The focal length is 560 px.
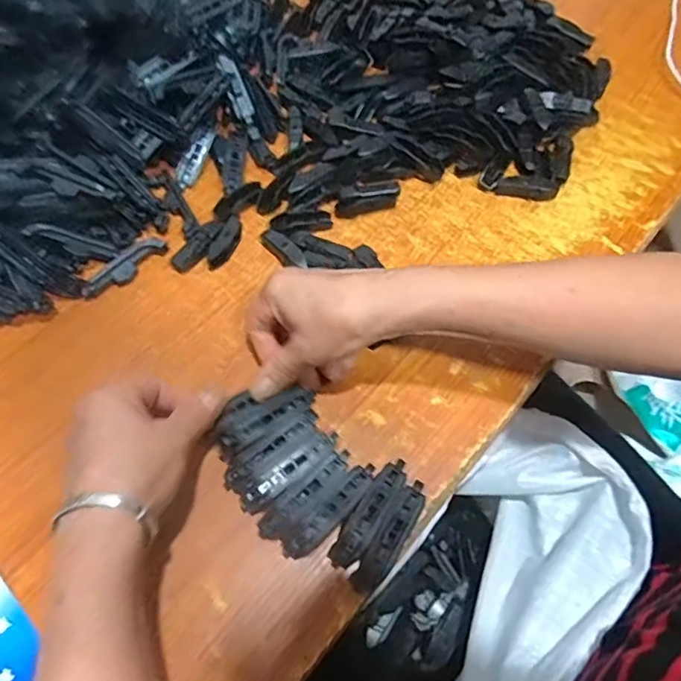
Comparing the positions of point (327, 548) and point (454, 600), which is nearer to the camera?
point (327, 548)

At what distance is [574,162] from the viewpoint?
52.5 cm

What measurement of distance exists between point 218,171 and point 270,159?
0.050 metres

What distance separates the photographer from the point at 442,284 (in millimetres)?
334

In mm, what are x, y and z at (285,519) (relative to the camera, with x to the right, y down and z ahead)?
(-35, 115, 362)

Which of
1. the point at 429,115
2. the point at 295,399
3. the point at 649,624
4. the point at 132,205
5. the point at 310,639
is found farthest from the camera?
the point at 429,115

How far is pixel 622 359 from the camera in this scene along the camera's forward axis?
32.4cm

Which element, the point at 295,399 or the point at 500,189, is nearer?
the point at 295,399

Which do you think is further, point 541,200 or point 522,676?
point 541,200

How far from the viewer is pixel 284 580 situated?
36.2 centimetres

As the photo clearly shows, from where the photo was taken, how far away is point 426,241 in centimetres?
48.4

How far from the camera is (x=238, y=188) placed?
49.5cm

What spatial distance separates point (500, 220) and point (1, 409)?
426mm

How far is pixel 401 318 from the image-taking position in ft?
1.111

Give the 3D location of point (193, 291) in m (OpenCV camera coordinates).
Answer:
(-0.119, -0.040, 0.456)

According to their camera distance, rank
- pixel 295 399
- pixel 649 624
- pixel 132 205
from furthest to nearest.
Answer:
pixel 132 205 → pixel 295 399 → pixel 649 624

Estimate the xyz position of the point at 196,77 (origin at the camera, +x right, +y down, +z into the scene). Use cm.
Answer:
(-12.4, -22.6, 48.3)

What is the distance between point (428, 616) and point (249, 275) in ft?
1.081

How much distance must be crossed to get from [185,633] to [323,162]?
1.257 feet

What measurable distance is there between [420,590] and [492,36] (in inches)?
21.32

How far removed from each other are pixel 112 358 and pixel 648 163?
19.97 inches

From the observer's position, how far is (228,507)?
14.90 inches

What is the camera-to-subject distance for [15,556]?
0.365 metres
